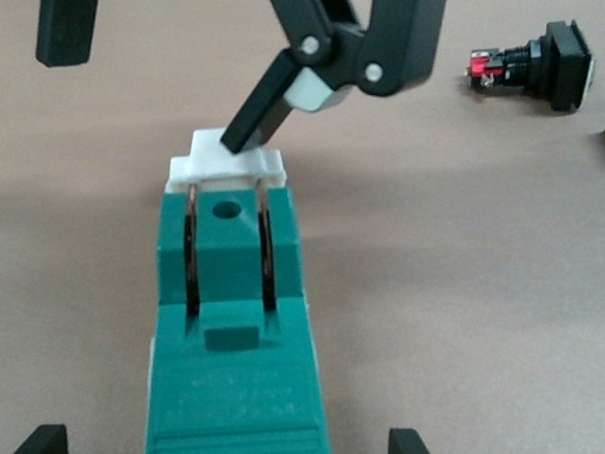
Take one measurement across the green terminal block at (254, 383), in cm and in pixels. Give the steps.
True size ≈ 4.3 cm
Edges: (150, 383), (318, 383)
Size in the image = 318 - 150 = 168 px
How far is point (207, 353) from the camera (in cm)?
14.5
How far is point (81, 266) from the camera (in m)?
0.215
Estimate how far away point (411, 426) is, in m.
0.161
